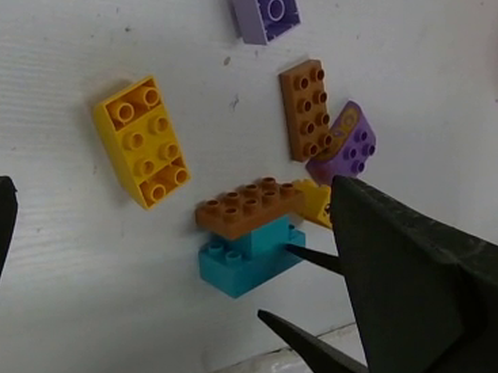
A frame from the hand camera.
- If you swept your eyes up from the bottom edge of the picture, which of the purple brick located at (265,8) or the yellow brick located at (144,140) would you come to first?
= the yellow brick
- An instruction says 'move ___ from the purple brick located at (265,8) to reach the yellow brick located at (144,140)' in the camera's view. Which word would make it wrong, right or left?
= right
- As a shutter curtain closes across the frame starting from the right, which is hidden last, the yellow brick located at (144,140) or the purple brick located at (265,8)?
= the yellow brick
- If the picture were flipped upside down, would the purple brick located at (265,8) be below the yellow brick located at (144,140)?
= yes
